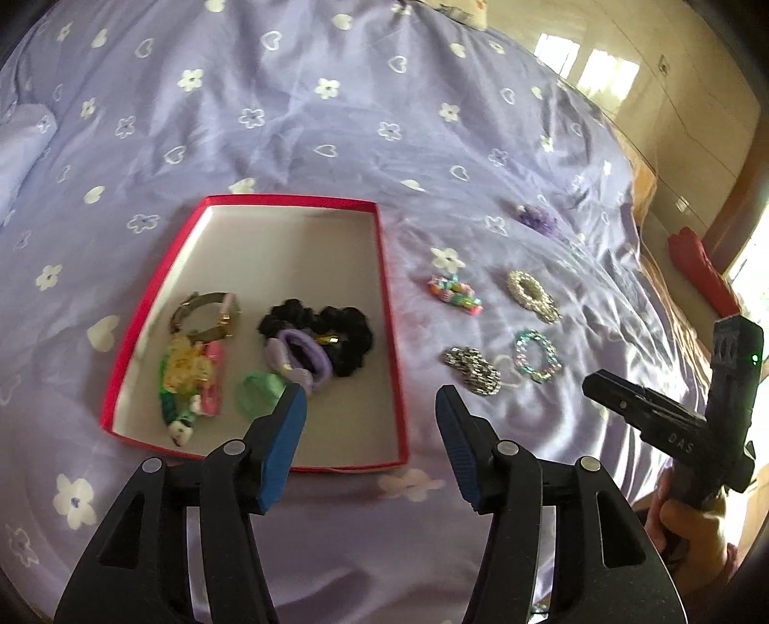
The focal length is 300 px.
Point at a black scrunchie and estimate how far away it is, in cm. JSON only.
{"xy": [348, 323], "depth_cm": 22.9}
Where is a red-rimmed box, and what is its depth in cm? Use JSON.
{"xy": [268, 250], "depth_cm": 29.2}
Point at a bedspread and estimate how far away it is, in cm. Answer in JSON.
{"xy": [423, 115], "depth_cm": 47.2}
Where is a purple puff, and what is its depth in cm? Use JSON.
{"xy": [532, 217], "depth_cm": 45.2}
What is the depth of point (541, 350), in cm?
28.5
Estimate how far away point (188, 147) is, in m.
0.336
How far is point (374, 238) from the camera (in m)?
0.320
